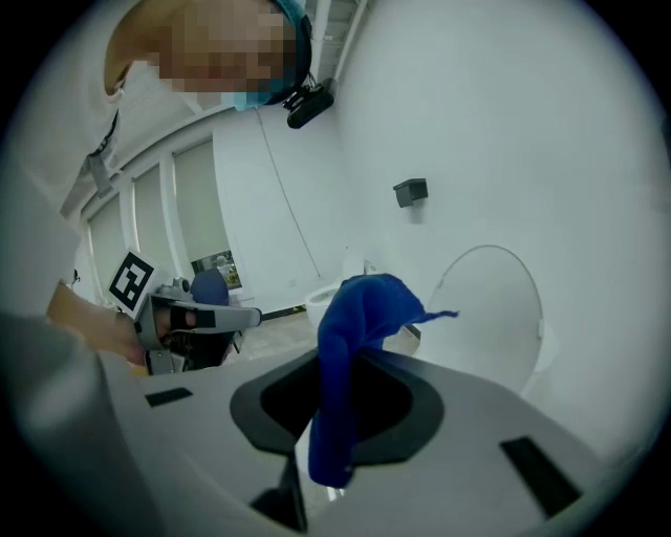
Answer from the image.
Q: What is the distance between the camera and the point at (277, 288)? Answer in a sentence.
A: The depth of the point at (277, 288) is 1.85 m.
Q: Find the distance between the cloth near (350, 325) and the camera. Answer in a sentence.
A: The distance between the lens and the cloth near (350, 325) is 0.09 m.
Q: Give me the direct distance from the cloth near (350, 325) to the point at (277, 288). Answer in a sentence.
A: As the crow flies, the cloth near (350, 325) to the point at (277, 288) is 1.93 m.
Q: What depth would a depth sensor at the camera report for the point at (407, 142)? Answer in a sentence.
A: The camera is separated from the point at (407, 142) by 0.71 m.
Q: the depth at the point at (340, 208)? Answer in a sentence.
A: The estimated depth of the point at (340, 208) from the camera is 1.78 m.
